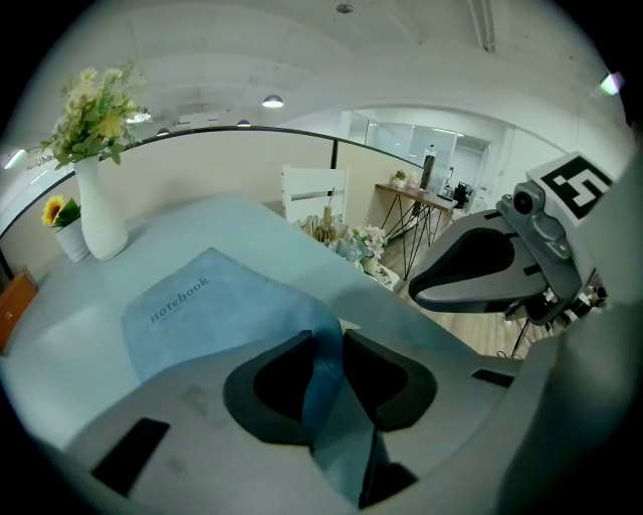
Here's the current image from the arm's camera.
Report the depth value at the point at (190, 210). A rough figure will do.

34 centimetres

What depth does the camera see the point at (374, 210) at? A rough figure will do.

131 centimetres

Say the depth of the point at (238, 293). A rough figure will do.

14 centimetres

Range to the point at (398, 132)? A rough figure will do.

335 centimetres

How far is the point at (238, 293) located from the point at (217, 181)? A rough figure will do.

57 centimetres

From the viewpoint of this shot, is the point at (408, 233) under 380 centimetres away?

yes

